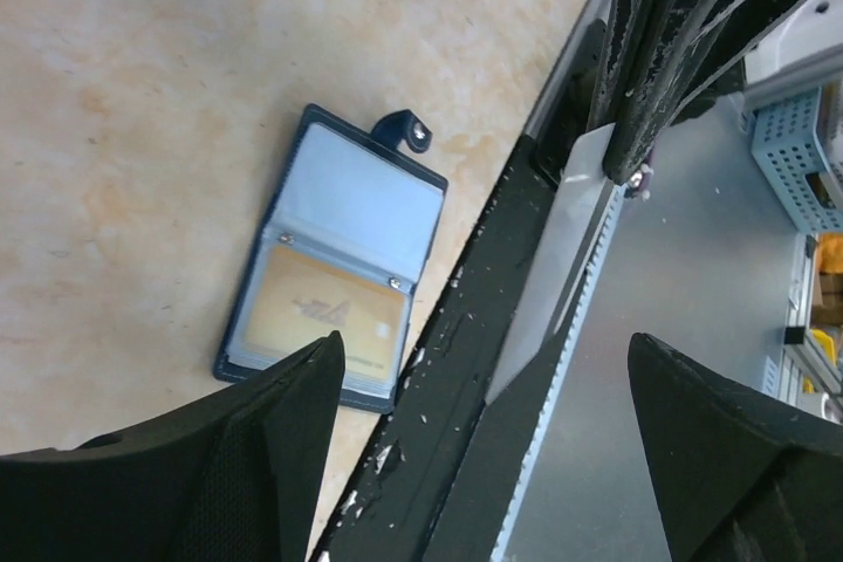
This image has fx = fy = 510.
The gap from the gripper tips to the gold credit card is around 16.0 cm.
